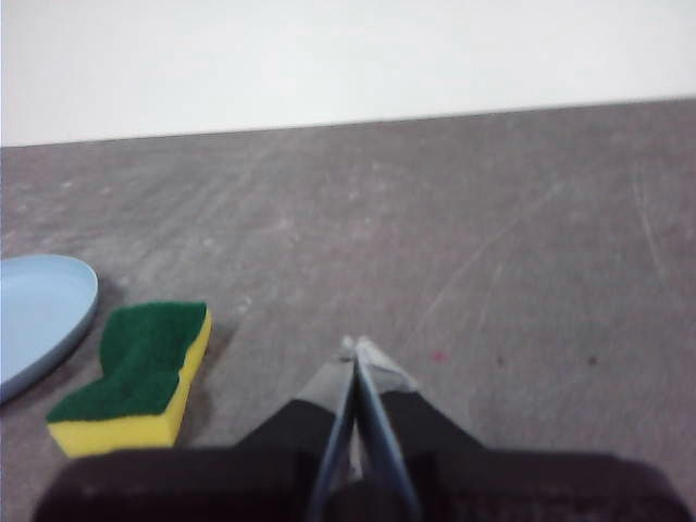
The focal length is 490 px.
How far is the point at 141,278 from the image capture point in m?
0.436

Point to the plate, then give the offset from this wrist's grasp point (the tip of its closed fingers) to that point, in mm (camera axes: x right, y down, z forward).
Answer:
(38, 315), offset (-253, 19, 258)

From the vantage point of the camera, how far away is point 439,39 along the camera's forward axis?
69.2 centimetres

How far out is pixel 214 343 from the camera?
1.145ft

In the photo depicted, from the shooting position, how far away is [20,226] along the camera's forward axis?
0.564m

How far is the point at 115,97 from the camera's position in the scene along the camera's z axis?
0.799 meters

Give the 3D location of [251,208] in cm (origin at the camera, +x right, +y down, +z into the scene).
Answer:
(-11.5, -5.6, 53.7)

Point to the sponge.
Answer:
[136,375]

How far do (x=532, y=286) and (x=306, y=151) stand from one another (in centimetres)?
41.1

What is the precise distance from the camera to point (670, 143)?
1.802 feet

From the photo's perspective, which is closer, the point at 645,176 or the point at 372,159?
the point at 645,176

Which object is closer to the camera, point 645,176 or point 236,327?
point 236,327

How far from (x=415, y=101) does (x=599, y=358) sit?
0.540m

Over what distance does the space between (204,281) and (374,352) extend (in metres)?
0.324

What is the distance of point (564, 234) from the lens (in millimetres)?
415

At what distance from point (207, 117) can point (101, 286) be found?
446 mm

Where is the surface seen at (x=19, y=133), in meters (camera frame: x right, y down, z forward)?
(-0.589, -0.221, 0.857)

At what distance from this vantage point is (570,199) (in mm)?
467

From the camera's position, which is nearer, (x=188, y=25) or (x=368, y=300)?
(x=368, y=300)
